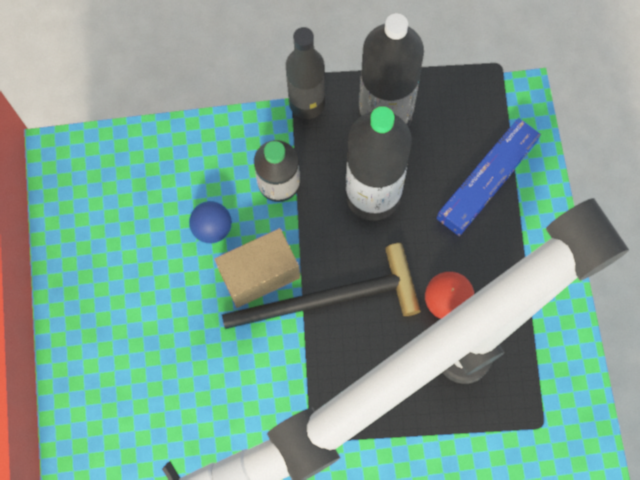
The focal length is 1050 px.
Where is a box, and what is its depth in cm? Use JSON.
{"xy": [488, 176], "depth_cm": 164.2}
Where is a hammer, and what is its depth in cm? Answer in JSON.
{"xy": [337, 295], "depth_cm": 160.2}
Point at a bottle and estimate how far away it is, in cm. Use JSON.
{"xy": [277, 170], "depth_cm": 156.8}
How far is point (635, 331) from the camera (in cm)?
222.3
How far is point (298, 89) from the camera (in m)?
1.606
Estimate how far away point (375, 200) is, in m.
1.566
